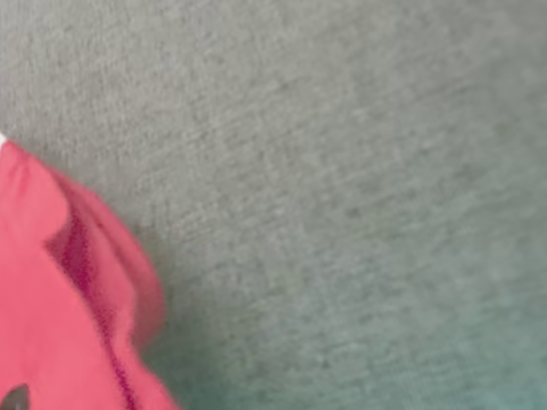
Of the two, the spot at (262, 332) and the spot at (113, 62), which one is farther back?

Farther: the spot at (113, 62)

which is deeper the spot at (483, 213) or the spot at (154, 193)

It's the spot at (154, 193).

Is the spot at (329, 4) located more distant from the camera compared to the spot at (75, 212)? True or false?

True

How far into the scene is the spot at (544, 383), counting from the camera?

Approximately 0.09 m.

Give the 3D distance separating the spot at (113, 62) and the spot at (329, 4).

roughly 0.04 m

